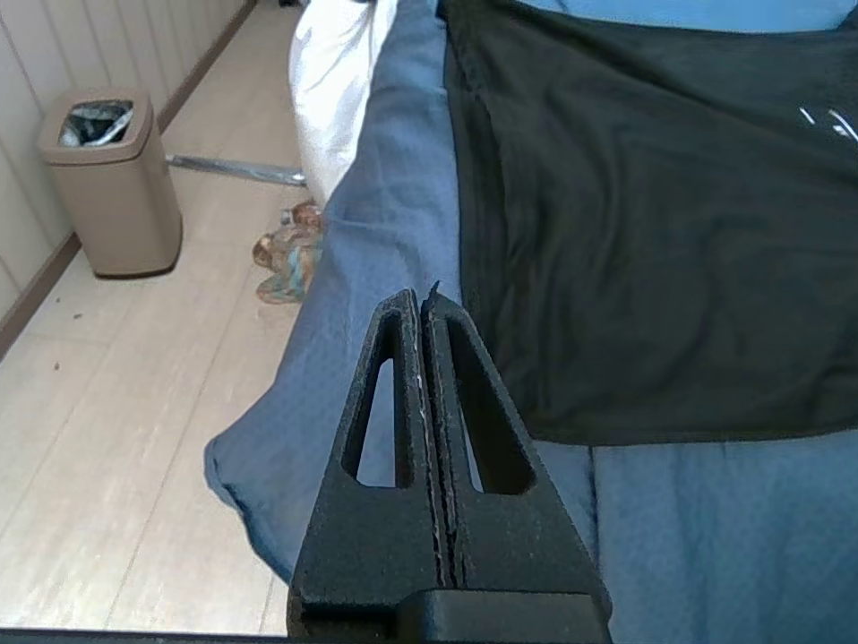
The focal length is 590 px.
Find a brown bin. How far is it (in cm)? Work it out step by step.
Pixel: (113, 180)
Opposite edges: (85, 90), (134, 275)
Size in the image = sqrt((134 - 85)^2 + (275 - 90)^2) = 191 px
Physical size ≈ 38.1 cm
Distance = focal length * physical size / size in the image = 590 * 38.1 / 191 = 117.7 cm
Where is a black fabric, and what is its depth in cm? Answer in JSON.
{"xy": [702, 262], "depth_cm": 37.4}
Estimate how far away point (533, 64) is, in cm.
51.8
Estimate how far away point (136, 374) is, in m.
1.097
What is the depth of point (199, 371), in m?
1.102
